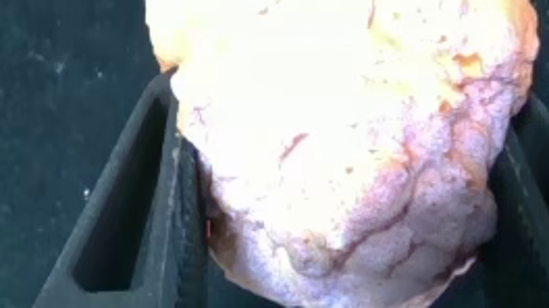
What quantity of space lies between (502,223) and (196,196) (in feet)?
0.144

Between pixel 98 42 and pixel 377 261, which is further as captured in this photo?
pixel 98 42

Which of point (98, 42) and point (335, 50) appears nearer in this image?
point (335, 50)

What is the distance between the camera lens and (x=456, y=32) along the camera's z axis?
0.298 feet

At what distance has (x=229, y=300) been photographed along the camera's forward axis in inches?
5.88

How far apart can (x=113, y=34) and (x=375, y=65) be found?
7.0 cm

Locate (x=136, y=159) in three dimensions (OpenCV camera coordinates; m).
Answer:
(-0.020, 0.001, 0.098)

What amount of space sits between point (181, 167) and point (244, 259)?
0.018 m

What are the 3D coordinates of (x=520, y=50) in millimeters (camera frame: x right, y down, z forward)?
(35, -15, 96)

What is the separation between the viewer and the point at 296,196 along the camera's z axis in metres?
0.091

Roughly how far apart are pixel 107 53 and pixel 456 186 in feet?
0.266

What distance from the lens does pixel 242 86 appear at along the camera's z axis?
93mm

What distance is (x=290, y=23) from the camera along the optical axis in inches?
3.68

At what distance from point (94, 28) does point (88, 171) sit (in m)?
0.031

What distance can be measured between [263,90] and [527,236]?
0.039m

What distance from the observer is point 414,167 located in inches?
3.60

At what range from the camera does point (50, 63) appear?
142 mm

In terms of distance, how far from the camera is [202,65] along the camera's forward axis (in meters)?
0.096

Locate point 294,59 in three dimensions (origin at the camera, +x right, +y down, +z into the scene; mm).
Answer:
(3, -13, 92)

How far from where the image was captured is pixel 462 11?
9.1cm
